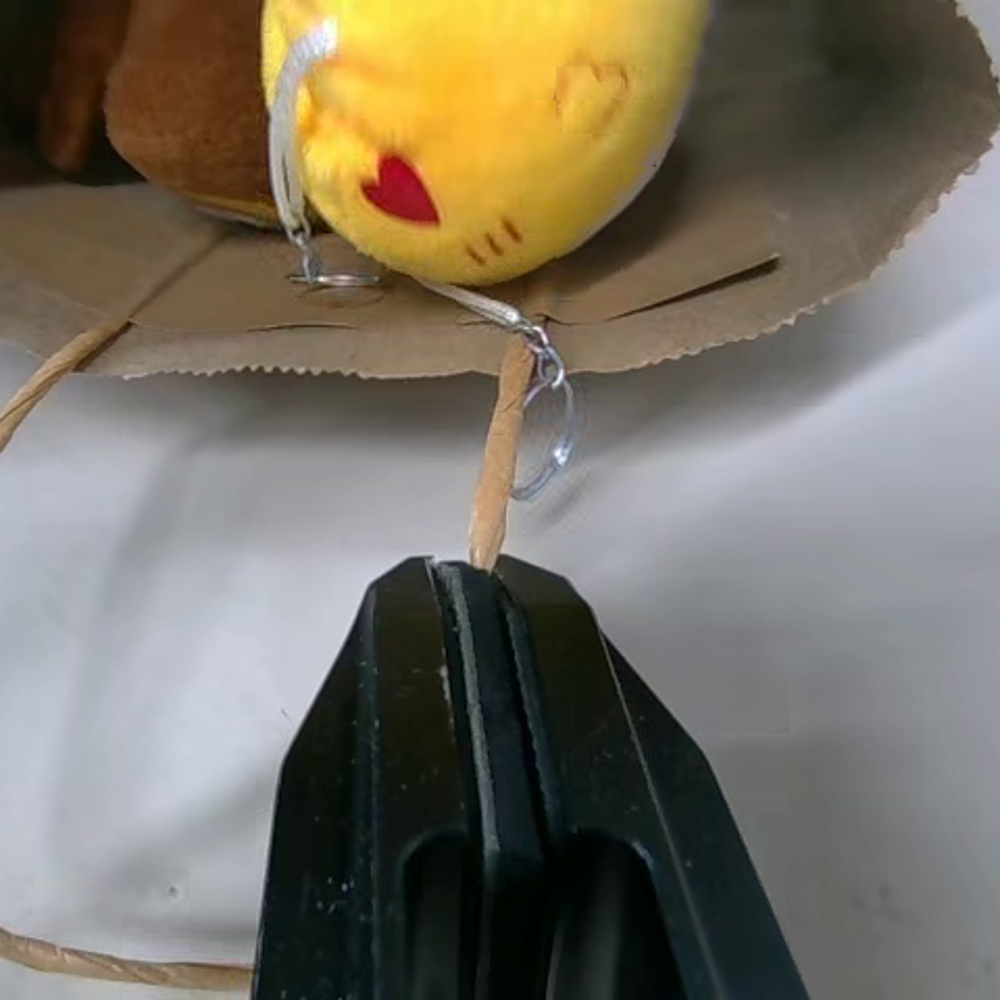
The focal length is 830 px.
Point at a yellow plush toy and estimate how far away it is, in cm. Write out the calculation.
Pixel: (476, 134)
Edge pixels: (294, 142), (669, 142)
Size in the image = 669 − 294 = 375 px
Physical size ≈ 5.5 cm
Distance = focal length × physical size ÷ size in the image = 830 × 5.5 ÷ 375 = 12.2 cm
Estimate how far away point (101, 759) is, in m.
0.129
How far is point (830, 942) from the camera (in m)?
0.102
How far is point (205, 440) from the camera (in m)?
0.163
